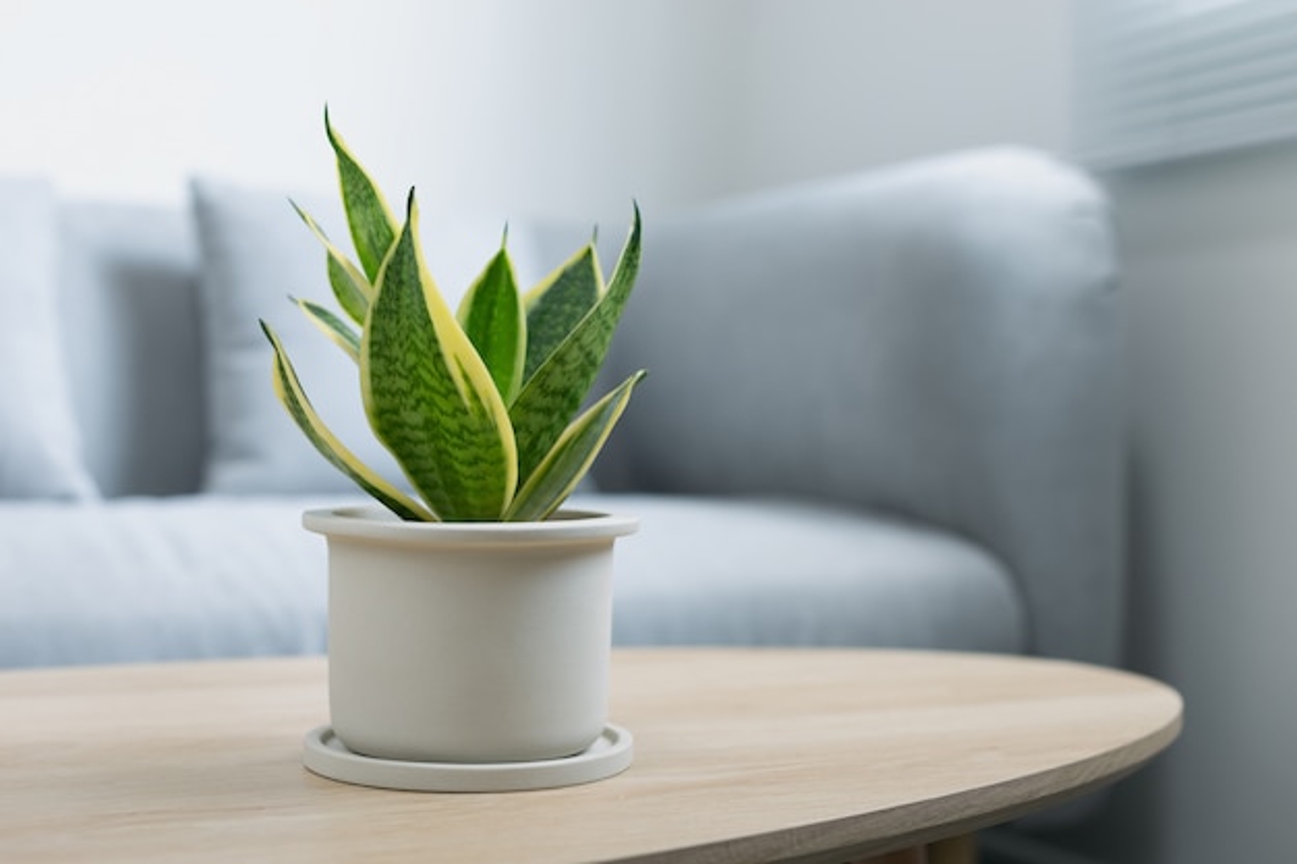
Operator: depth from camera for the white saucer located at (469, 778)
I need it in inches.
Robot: The white saucer located at (469, 778) lies at roughly 41.4 in from the camera.
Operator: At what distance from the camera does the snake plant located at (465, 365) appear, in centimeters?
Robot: The camera sees the snake plant located at (465, 365) at a depth of 105.9 cm.
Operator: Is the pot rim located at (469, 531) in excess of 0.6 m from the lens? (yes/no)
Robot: yes
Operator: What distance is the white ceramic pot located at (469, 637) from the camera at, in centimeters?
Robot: The depth of the white ceramic pot located at (469, 637) is 106.3 cm.
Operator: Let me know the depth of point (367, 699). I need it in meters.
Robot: The depth of point (367, 699) is 1.078 m.
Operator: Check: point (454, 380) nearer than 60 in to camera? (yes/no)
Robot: yes
